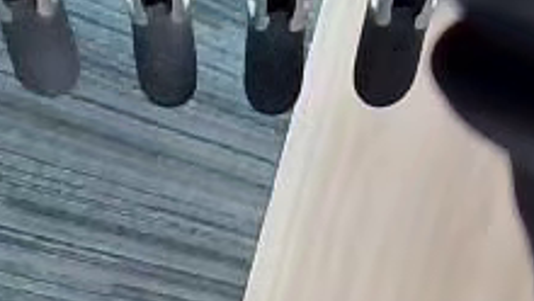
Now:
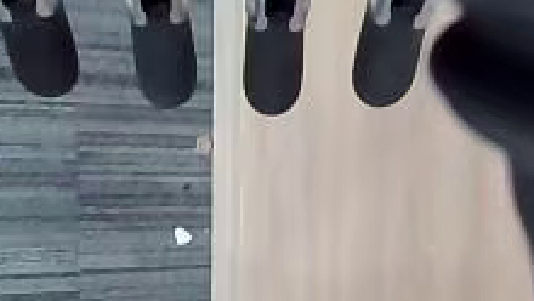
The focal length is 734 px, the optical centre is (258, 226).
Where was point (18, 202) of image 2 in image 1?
out of view
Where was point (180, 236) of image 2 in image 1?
out of view
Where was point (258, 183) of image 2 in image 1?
out of view
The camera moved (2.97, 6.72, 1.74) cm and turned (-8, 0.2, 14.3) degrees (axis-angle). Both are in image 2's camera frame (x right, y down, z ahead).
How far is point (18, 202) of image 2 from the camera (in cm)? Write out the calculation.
Match in image 1: out of view, so can't triangulate
Depth ≈ 57.7 cm
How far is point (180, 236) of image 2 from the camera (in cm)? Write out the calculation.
Match in image 1: out of view, so can't triangulate
Depth ≈ 63.5 cm
